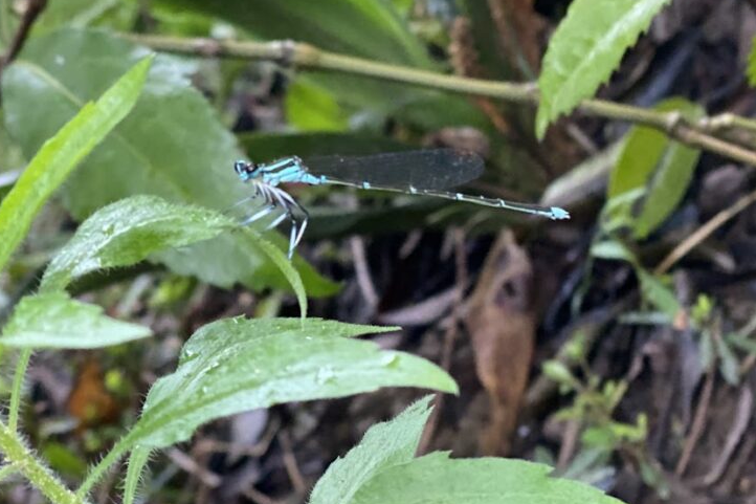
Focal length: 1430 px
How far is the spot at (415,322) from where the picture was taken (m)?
About 0.382 m.

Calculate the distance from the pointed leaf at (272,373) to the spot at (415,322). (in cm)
Roughly 21.1 cm in a straight line.

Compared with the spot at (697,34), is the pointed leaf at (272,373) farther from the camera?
No.

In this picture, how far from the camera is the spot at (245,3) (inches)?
Approximately 13.4 in.

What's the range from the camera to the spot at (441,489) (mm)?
Looks like 182 mm.

